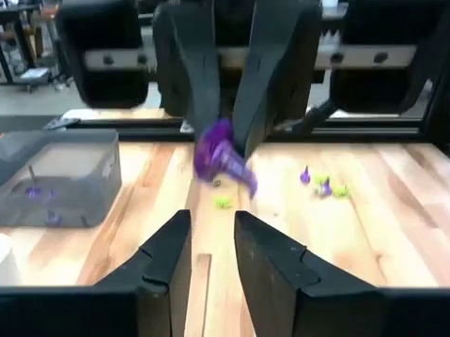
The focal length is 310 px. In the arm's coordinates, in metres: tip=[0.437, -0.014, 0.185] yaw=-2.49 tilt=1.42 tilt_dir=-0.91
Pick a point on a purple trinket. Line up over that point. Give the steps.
Purple trinket: at (218, 161)
Where the gripper would land: (214, 223)
Gap right in the picture ≈ 0.001 m
Gap up in the picture ≈ -0.002 m
Picture right, in the arm's axes = (cos(yaw), sin(yaw)) = (cos(-2.49), sin(-2.49)) = (-0.795, -0.606)
Picture up, in the arm's axes = (-sin(yaw), cos(yaw)) = (0.606, -0.795)
Move = gap right * picture right + gap up * picture up = 0.001 * (-0.795, -0.606) + (-0.002) * (0.606, -0.795) = (-0.002, 0.001) m
Goal = tip + move = (0.437, -0.014) + (-0.002, 0.001) = (0.435, -0.013) m
Length of the move = sqrt((-0.002)^2 + 0.001^2) = 0.002 m
Lined up to begin with (within 0.02 m)? 0.002 < 0.02, so yes
